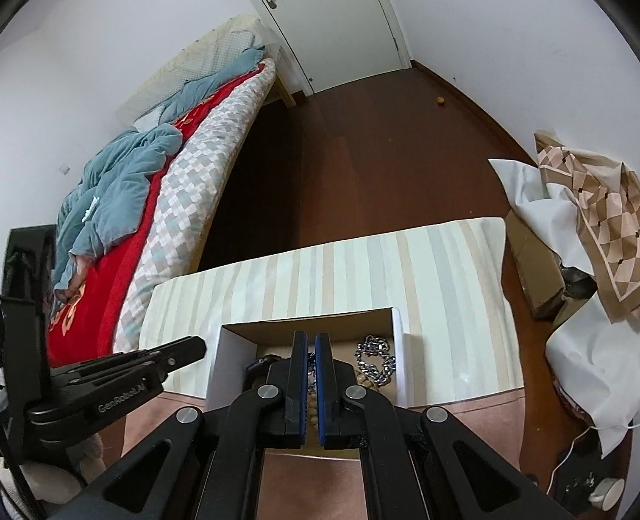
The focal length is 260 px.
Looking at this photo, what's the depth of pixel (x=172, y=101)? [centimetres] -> 155.0 centimetres.
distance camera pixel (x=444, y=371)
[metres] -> 0.214 metres.
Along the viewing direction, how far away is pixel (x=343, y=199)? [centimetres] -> 105.1 centimetres.
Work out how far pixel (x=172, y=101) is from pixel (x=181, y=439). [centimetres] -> 229.3 centimetres.
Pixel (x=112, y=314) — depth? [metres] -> 0.398 metres.
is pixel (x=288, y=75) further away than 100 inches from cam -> Nope.
